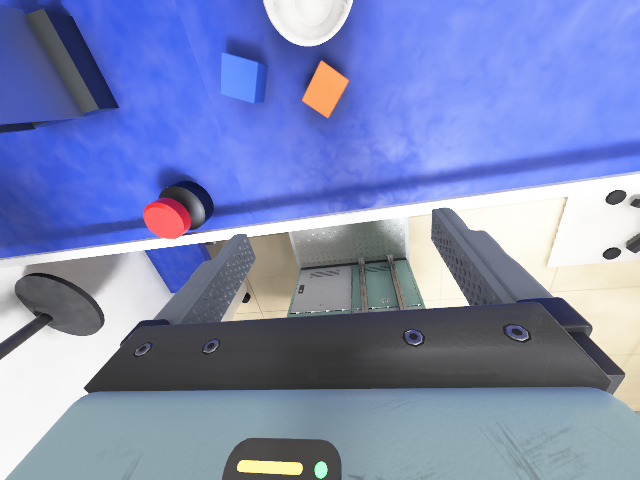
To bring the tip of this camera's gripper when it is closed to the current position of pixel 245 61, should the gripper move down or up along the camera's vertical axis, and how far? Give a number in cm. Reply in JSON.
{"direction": "up", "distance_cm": 23.3}

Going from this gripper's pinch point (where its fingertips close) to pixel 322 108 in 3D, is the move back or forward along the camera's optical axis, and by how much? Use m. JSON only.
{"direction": "forward", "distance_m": 0.202}

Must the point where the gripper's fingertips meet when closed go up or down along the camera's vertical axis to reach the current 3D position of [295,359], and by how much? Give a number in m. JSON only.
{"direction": "down", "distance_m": 0.030}

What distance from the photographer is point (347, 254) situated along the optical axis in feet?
4.128

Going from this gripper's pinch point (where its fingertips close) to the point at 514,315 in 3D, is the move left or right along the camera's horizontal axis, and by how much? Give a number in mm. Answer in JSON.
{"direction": "right", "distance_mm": 34}

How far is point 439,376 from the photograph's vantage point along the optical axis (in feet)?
0.155

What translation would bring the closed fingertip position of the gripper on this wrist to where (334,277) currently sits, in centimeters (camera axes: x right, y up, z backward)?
(6.0, -18.2, -103.4)

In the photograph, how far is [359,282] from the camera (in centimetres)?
112.1

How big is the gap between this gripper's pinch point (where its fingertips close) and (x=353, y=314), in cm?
9.0

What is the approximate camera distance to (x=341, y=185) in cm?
44.9

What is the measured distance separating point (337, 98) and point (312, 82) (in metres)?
0.040

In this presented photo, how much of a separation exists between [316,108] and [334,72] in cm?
4.9

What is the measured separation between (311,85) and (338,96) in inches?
1.57

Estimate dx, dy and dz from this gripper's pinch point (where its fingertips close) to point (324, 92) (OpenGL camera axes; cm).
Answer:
(-0.3, 20.3, -19.2)

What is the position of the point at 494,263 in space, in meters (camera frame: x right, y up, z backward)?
(0.063, -0.008, -0.089)

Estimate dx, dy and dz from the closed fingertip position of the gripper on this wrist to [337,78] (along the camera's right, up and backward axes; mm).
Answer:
(14, 216, -183)

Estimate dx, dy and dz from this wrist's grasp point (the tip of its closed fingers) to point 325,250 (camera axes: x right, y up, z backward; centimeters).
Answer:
(1.8, -5.6, -110.7)

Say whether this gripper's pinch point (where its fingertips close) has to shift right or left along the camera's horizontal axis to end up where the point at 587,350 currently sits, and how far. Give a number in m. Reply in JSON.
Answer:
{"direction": "right", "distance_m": 0.054}

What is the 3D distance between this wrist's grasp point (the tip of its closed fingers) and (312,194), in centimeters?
32.3

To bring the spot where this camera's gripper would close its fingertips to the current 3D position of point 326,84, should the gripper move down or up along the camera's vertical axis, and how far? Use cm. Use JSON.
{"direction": "up", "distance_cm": 21.1}
